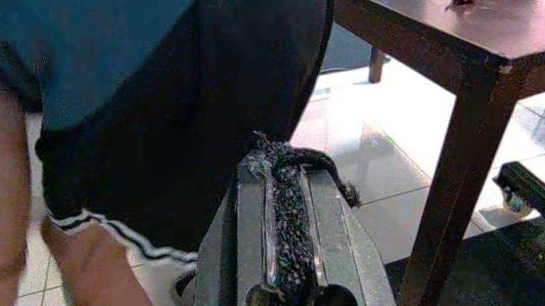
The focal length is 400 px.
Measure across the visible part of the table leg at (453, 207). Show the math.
Physical size ≈ 5.5 cm
Opposite edges: (428, 197), (471, 214)
Size in the image = sqrt((471 - 428)^2 + (214 - 197)^2) = 46 px
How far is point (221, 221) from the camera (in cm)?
7.9
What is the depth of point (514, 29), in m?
0.42
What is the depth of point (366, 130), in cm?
122.6
